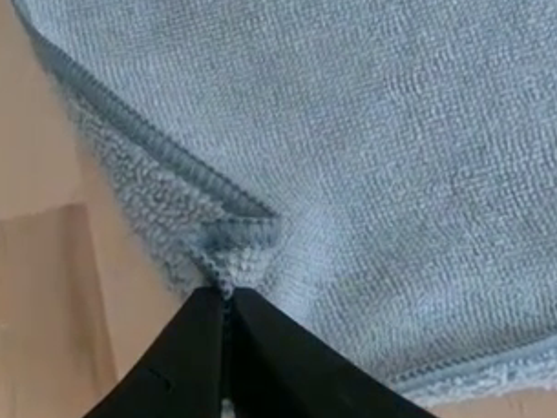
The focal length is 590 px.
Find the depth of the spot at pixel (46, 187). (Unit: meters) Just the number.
0.176

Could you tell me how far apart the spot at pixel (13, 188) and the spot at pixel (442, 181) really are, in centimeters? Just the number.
12.7

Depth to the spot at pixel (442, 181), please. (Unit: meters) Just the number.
0.169

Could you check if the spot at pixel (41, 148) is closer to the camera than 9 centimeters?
no

